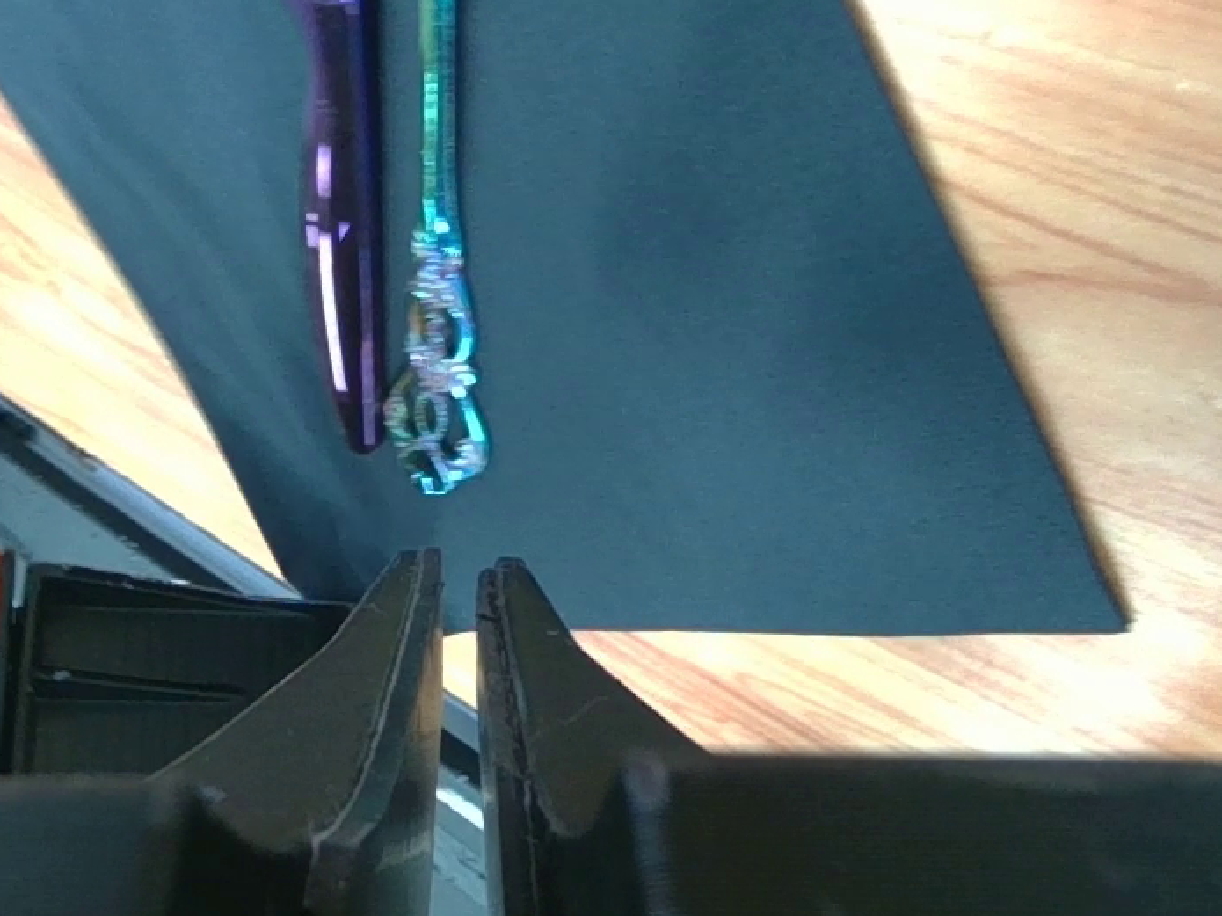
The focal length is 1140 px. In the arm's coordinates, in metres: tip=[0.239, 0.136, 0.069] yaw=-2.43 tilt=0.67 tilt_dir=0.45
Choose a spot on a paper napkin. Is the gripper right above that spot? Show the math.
Paper napkin: at (616, 290)
Where the gripper would land: (677, 355)
Error right in the image ≈ -0.013 m
Error up in the image ≈ 0.008 m
Image right, in the arm's axes = (cos(yaw), sin(yaw)) = (cos(-2.43), sin(-2.43)) = (-0.757, -0.653)
Image up, in the arm's axes = (-sin(yaw), cos(yaw)) = (0.653, -0.757)
Move = error right × image right + error up × image up = -0.013 × (-0.757, -0.653) + 0.008 × (0.653, -0.757) = (0.015, 0.002) m
Goal = tip + move = (0.239, 0.136) + (0.015, 0.002) = (0.254, 0.138) m
Distance to move = √(0.015² + 0.002²) = 0.015 m
Lined up (within 0.02 m)? 0.015 < 0.02, so yes
